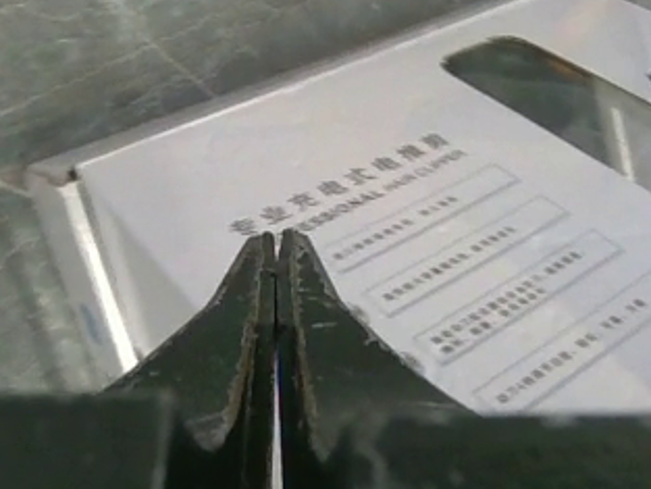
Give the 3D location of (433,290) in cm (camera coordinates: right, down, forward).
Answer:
(2.9, 1.2, 22.7)

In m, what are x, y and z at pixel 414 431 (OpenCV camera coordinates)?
(0.004, 0.008, 0.034)

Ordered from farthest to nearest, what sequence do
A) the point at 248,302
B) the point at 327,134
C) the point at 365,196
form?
the point at 327,134
the point at 365,196
the point at 248,302

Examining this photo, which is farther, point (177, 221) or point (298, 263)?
point (177, 221)

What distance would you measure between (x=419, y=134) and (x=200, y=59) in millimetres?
114

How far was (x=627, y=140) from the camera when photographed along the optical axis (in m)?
0.285

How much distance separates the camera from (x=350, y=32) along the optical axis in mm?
387

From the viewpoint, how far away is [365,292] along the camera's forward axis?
226mm

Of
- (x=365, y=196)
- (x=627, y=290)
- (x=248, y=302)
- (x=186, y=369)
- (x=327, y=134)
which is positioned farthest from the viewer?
(x=327, y=134)

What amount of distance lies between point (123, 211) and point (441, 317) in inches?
4.00

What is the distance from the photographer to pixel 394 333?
0.215 m

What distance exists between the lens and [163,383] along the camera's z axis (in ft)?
0.268

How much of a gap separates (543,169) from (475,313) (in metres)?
0.071

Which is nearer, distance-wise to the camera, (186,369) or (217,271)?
(186,369)

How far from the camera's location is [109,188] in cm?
25.8

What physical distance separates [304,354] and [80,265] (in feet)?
0.682

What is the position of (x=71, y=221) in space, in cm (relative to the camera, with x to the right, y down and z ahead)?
(-8.3, -0.8, 26.5)

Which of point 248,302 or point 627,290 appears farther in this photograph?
point 627,290

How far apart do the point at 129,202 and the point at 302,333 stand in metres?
0.168

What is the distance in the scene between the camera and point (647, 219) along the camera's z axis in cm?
25.3

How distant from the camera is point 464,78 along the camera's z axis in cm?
31.2

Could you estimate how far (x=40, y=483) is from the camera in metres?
0.033

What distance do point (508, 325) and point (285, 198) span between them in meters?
0.078
